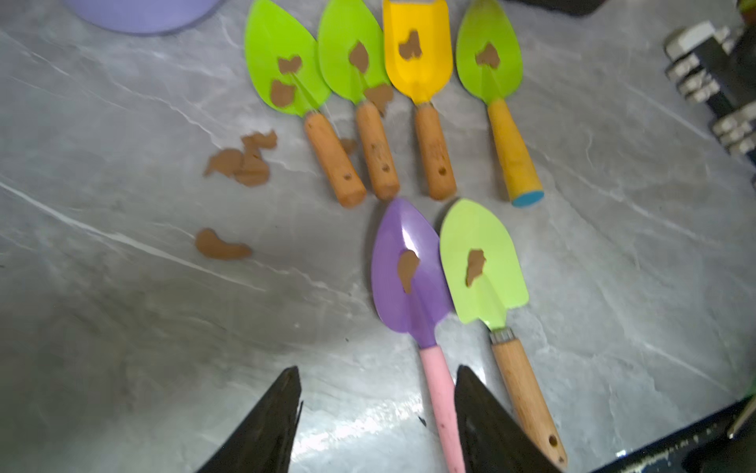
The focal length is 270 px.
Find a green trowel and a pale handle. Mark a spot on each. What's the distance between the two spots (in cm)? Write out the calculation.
Green trowel: pixel (478, 255), depth: about 23.3 cm
Pale handle: pixel (345, 181), depth: about 19.8 cm
Difference in the image plane: about 12.6 cm
Depth difference = 23.3 - 19.8 = 3.5 cm
Distance = sqrt(difference in the image plane^2 + depth difference^2) = sqrt(12.6^2 + 3.5^2) = 13.1 cm
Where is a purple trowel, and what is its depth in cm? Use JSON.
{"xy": [410, 291], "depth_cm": 22.0}
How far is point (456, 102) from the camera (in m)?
0.265
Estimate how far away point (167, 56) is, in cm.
23.7
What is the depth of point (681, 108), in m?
0.302
